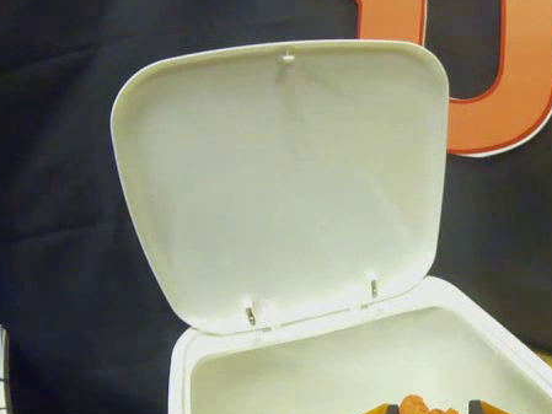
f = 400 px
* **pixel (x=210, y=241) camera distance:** 23.9 centimetres
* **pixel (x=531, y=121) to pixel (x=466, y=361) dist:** 30.0 centimetres
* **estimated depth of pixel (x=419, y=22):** 44.3 centimetres
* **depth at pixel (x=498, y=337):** 21.0 centimetres
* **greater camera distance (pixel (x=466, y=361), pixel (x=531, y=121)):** pixel (x=531, y=121)
